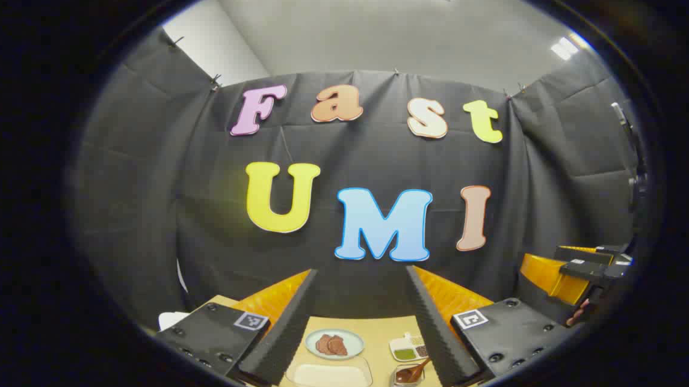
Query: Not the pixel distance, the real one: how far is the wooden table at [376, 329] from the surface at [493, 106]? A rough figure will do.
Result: about 1.24 m
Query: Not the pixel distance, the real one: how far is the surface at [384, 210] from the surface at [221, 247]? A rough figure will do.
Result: about 0.79 m
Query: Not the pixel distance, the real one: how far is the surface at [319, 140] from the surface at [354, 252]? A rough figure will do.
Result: about 0.56 m
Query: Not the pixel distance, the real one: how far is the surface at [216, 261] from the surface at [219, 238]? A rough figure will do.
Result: about 0.15 m
